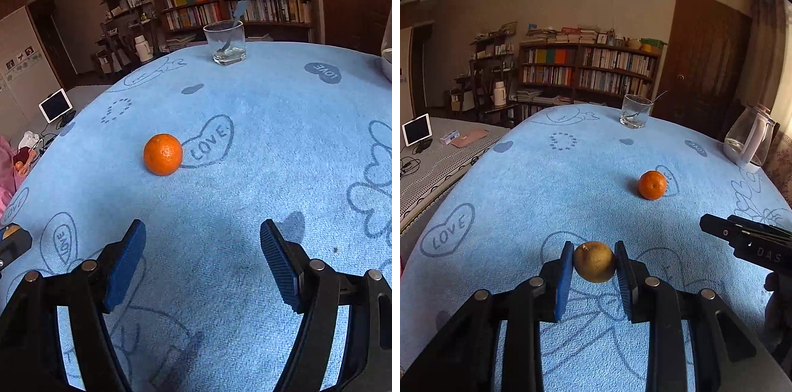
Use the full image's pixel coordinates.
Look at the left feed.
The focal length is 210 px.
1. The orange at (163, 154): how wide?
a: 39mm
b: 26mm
a
